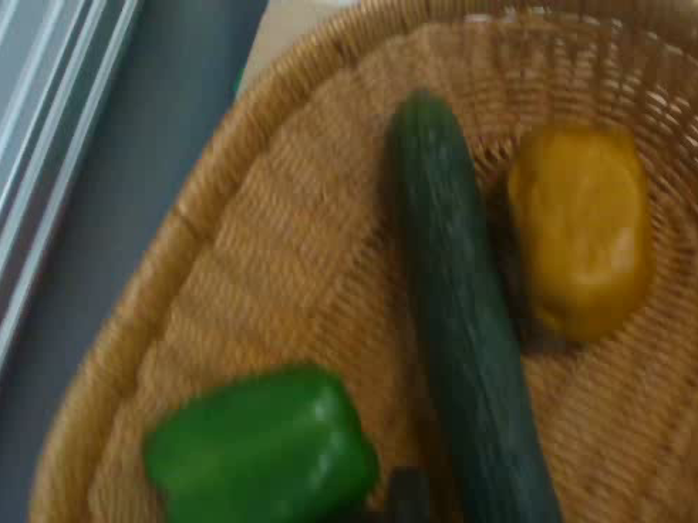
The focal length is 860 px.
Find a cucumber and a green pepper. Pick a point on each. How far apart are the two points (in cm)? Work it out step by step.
Cucumber: pixel (474, 357), depth ~ 32.6 cm
Green pepper: pixel (260, 462), depth ~ 30.7 cm
Difference across the image ~ 8.5 cm
Depth difference = 32.6 - 30.7 = 1.9 cm
Total distance = sqrt(difference across the image**2 + depth difference**2) = sqrt(8.5**2 + 1.9**2) = 8.7 cm
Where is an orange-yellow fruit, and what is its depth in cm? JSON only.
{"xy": [583, 226], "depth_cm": 32.7}
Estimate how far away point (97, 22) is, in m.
0.431
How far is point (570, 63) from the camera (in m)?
0.373
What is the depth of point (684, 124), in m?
0.365
